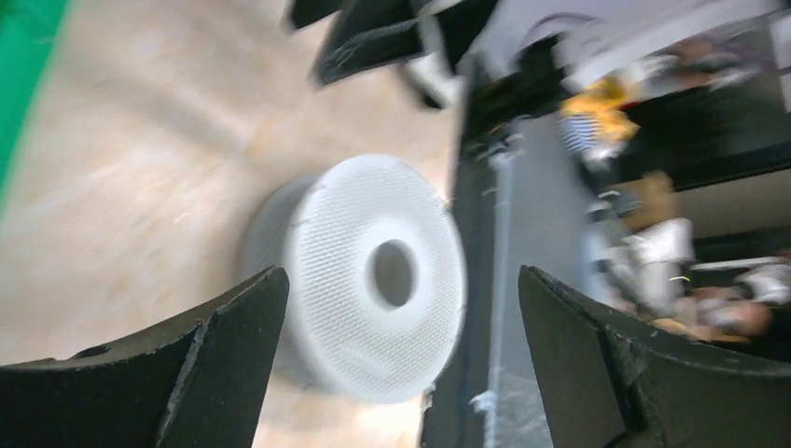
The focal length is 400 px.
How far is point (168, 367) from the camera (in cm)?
7.6
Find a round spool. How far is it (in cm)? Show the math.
Location: (355, 226)
Edge pixels: (322, 174), (401, 401)
Span in the image = √((401 - 322)² + (401 - 174)²) = 240 px
Actual span ≈ 18.1 cm
Distance from the camera = focal length · actual span / span in the image = 400 · 18.1 / 240 = 30.2 cm
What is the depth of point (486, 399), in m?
0.510
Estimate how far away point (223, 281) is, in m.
0.296
